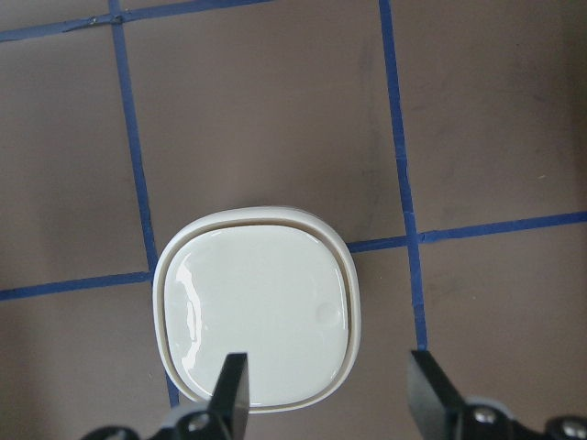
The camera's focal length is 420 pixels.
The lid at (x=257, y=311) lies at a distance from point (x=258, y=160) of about 16.8 centimetres.
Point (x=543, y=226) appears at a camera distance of 39.3 centimetres.
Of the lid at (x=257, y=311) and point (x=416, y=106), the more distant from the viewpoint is point (x=416, y=106).
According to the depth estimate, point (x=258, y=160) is 39.1 centimetres from the camera.
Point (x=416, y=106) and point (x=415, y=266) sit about 14.7 centimetres from each other.
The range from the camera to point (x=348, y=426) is 41.2 centimetres.
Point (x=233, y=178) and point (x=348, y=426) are 26.4 centimetres apart.
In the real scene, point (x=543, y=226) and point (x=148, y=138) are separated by 37.5 centimetres, point to point.
